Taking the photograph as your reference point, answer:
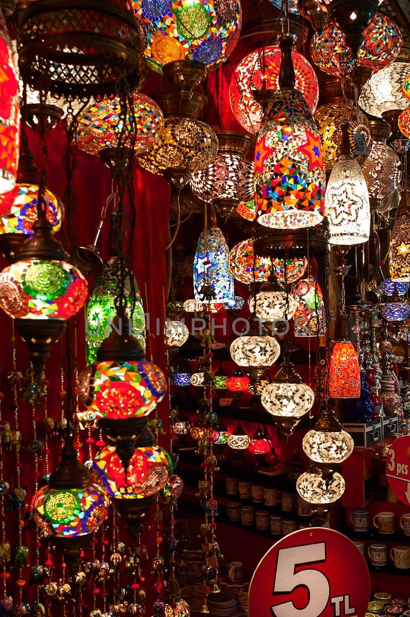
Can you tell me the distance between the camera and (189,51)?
3.89 ft

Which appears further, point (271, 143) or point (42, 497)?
point (271, 143)

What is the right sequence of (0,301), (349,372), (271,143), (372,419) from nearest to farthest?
(0,301)
(271,143)
(349,372)
(372,419)

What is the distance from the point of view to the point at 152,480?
92cm

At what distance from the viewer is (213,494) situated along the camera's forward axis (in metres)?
4.65

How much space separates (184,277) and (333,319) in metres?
1.01

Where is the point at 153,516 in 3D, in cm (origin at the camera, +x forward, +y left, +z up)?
(195, 18, -71)

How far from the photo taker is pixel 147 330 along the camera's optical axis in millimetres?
1985

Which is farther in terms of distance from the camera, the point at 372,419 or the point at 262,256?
the point at 372,419

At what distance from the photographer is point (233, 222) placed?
121 inches

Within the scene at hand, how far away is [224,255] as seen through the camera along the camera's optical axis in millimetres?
2062

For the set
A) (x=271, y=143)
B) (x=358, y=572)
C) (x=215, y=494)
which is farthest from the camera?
(x=215, y=494)

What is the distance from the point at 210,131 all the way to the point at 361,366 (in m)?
2.72

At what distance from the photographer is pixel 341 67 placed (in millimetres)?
1535

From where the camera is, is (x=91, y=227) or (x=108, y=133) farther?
(x=91, y=227)

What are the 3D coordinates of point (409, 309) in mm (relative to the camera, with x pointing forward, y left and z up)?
(3873, -1363, -8)

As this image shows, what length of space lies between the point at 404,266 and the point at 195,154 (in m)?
1.30

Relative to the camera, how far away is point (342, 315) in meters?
3.23

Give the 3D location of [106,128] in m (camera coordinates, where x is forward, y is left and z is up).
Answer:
(1.13, 0.19, 0.35)

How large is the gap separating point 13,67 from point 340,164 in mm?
1088

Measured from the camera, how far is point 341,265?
270 cm

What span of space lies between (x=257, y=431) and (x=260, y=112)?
9.20ft

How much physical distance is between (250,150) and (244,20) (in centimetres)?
95
